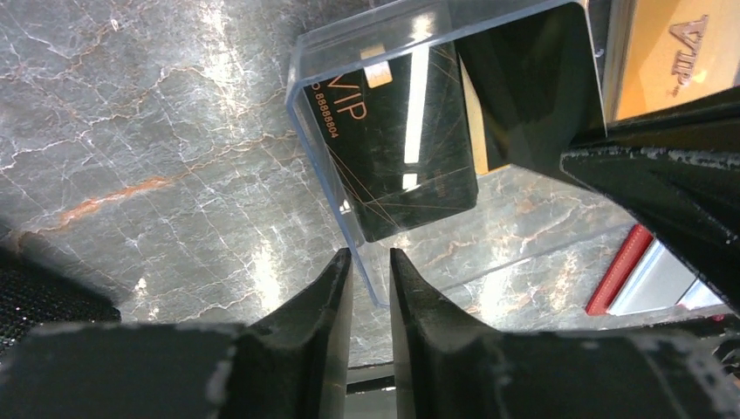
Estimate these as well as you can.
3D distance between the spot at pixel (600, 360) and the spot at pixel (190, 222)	19 centimeters
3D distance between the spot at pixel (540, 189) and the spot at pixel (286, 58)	15 centimeters
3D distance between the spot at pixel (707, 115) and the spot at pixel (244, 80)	15 centimeters
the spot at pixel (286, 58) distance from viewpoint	15 centimeters
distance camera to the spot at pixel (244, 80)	15 centimeters
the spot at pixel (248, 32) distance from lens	14 centimeters
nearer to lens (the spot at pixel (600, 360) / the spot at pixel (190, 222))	the spot at pixel (600, 360)
